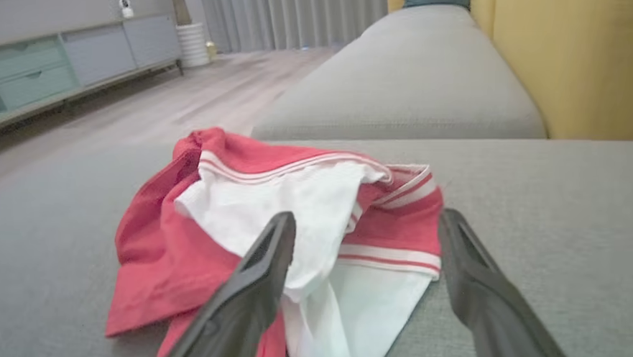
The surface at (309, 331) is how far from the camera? 17.7 cm
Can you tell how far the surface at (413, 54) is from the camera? 91.6 cm
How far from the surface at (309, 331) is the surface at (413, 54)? 88.0 cm
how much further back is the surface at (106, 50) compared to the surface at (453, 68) 173.7 cm
